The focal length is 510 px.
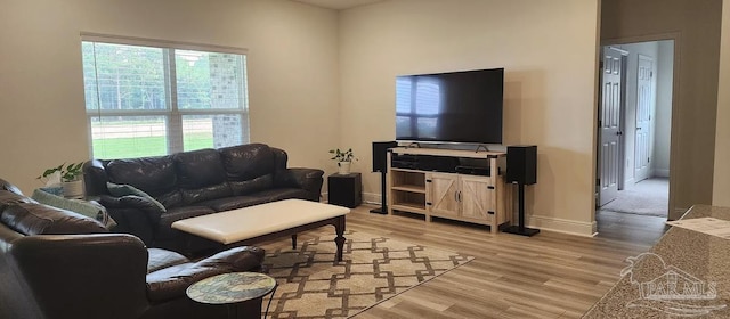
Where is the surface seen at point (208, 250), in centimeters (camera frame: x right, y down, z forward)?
(-144, 83, 467)

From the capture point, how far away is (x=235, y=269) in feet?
8.65

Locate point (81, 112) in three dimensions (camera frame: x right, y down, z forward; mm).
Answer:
(-2688, -449, 4820)

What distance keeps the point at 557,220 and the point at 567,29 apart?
1.97 m

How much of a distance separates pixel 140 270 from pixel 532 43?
4502mm

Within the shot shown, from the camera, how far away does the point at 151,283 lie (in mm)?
2305

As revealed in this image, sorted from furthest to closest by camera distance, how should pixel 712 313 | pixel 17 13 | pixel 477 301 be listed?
pixel 17 13 > pixel 477 301 > pixel 712 313

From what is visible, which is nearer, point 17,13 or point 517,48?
point 17,13

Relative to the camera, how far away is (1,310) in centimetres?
254

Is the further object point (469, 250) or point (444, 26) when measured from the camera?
point (444, 26)

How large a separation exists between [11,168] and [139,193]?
124cm

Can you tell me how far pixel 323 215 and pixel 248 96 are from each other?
257 cm

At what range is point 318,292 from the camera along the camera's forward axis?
12.0 feet

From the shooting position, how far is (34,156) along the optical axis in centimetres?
456

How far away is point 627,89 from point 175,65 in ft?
21.8

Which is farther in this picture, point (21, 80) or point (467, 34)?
point (467, 34)

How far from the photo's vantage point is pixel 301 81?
6.77 meters

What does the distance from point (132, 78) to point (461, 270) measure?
3720mm

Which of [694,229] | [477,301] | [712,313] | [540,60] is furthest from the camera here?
[540,60]

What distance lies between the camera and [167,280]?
2354mm

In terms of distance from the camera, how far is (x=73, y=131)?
4.78 metres

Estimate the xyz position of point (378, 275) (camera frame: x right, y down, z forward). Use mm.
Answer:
(104, 916, 4020)

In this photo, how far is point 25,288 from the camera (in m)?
2.04
